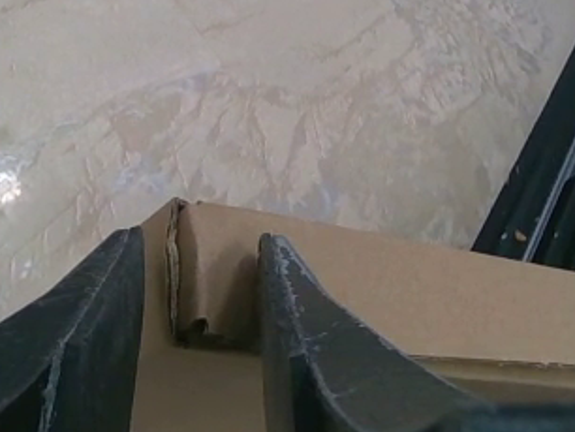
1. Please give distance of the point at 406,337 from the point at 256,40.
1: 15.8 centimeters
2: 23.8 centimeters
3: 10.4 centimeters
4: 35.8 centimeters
2
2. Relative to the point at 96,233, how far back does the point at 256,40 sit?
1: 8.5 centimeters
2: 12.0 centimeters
1
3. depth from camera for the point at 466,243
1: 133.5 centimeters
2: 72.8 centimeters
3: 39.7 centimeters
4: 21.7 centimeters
3
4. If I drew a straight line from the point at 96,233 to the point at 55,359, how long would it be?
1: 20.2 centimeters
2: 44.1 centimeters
1
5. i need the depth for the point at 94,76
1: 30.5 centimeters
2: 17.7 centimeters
1
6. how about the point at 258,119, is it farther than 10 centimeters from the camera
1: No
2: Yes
2
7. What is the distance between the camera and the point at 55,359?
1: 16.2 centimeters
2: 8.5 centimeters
2
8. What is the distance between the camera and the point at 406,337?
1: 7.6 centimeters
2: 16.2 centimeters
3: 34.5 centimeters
2
